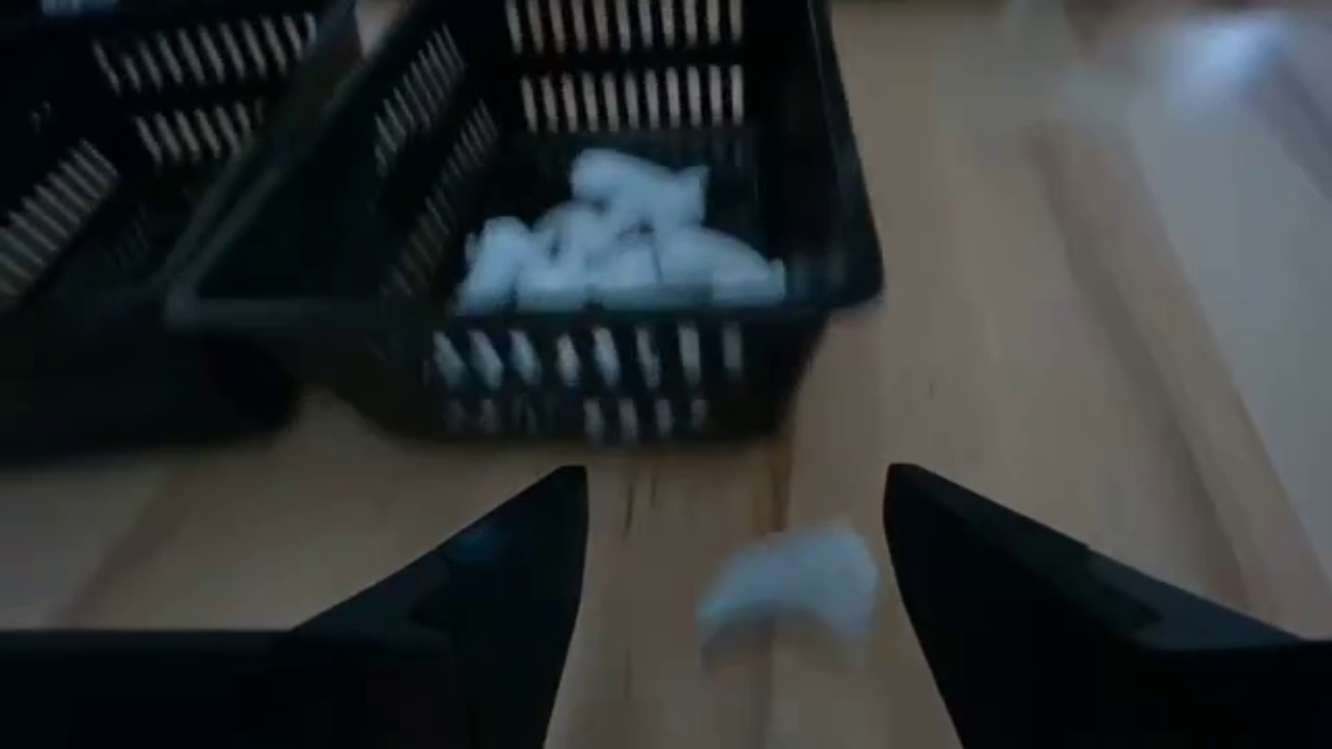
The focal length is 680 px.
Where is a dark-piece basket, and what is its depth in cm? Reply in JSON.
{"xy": [502, 84], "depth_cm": 22.5}
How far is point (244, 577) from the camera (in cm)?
13.7
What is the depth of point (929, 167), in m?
0.21
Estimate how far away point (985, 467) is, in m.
0.14
